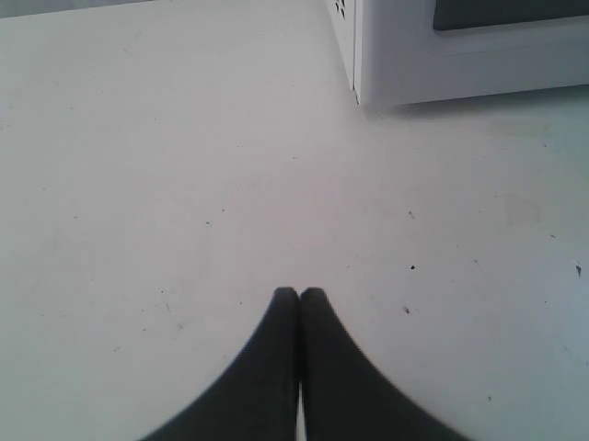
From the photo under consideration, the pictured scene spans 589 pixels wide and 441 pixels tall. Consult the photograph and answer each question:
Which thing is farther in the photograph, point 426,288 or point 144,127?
point 144,127

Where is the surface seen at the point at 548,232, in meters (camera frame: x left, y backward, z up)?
(-0.177, -0.317, -0.023)

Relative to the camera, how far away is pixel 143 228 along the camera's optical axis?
34.7 centimetres

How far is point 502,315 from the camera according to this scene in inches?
10.61

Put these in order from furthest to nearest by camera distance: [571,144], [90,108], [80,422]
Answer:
[90,108]
[571,144]
[80,422]

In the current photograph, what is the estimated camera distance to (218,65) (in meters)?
0.53

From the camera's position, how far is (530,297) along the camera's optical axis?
0.915 feet

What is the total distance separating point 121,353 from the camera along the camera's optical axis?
0.865ft

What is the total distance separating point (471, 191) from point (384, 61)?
0.13 meters

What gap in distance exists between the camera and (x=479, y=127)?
0.41m

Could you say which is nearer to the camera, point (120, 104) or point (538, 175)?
point (538, 175)

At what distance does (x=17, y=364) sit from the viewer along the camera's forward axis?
0.26 metres

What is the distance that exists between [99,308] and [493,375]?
9.29 inches

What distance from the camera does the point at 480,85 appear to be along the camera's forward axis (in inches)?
16.33

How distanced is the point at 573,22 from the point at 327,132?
0.23 meters

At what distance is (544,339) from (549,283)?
4.4cm

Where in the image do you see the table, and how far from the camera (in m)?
(137, 137), 0.435 m

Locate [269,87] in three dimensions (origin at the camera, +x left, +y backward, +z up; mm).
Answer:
(25, -485, 120)
